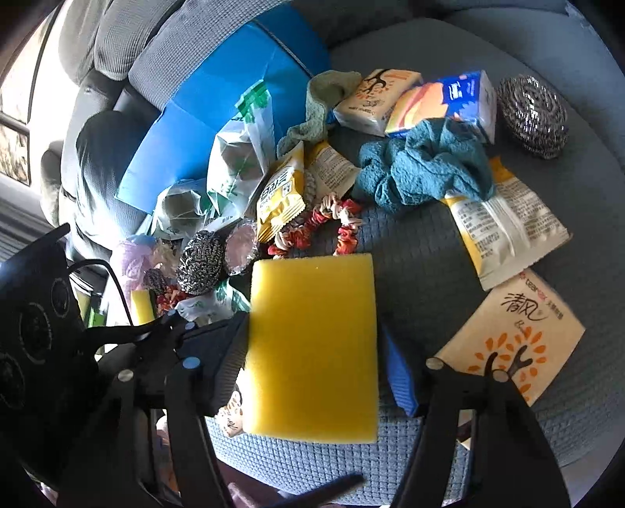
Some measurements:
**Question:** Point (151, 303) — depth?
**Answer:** Looks like 21.6 cm.

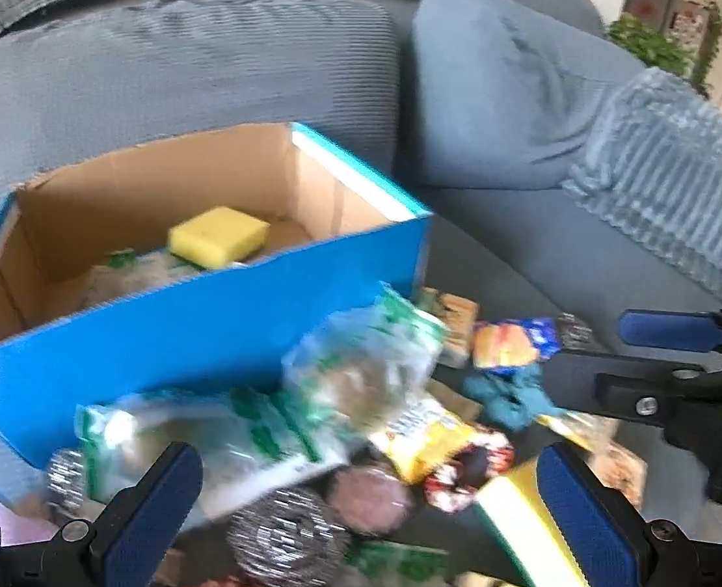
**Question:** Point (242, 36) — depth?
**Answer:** Looks like 34.7 cm.

